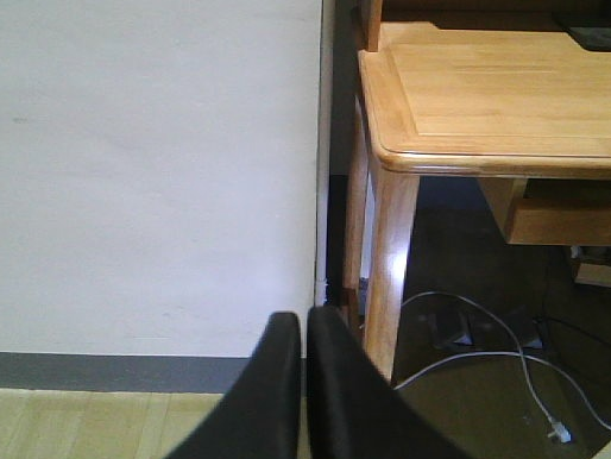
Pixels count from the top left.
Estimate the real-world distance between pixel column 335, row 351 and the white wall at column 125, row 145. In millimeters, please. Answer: 883mm
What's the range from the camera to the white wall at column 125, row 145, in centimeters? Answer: 92.0cm
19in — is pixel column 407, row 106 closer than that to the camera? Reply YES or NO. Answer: NO
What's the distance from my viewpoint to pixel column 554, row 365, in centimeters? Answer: 136.0cm
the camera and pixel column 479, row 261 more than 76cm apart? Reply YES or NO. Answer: YES
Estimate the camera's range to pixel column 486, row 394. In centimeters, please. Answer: 129.1cm
